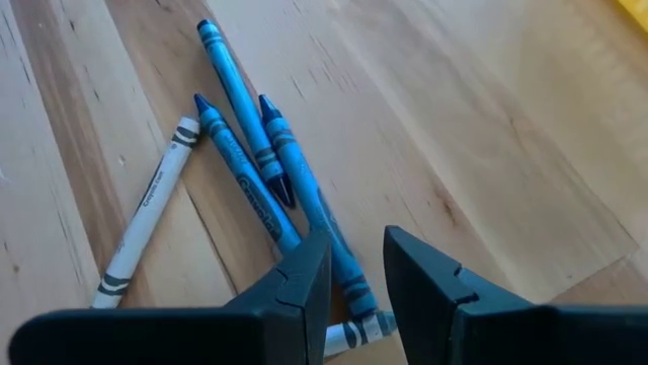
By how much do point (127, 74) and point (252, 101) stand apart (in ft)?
0.21

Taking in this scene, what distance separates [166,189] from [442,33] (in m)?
0.13

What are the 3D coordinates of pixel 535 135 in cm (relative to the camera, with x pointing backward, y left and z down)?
(-12.4, -7.8, -1.8)

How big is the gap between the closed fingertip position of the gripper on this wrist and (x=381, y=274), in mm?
18

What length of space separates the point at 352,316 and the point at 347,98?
0.08 metres

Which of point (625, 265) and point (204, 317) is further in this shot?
point (625, 265)

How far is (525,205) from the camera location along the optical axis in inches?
4.65

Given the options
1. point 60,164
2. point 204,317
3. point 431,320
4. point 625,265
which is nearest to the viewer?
point 204,317

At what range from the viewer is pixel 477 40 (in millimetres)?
136

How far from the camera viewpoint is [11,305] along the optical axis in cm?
12.6

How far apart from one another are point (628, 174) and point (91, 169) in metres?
0.21

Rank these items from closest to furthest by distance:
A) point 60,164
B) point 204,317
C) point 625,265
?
point 204,317 < point 625,265 < point 60,164

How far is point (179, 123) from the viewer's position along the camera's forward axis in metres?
0.13

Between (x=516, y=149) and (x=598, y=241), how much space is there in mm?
41

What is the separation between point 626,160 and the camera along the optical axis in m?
0.12

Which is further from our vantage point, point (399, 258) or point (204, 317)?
point (399, 258)

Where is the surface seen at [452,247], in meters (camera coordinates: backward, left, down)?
(-0.117, -0.043, 0.023)

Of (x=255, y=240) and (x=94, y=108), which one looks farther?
(x=94, y=108)

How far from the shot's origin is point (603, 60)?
0.13 meters

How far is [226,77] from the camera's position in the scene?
13.4cm

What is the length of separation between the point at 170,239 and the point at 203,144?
0.04 meters

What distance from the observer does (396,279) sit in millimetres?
90

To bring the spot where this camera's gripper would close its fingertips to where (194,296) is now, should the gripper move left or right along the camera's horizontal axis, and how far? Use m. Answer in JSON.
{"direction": "left", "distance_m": 0.061}

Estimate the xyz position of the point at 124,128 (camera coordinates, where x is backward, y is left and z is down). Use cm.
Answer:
(-14.2, 9.0, -2.3)

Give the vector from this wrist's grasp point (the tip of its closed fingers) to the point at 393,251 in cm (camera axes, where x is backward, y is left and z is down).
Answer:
(1.7, -0.7, 0.1)

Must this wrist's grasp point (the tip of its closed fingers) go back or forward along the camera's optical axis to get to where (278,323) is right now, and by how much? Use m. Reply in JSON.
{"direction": "back", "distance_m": 0.071}

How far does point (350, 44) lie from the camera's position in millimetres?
142
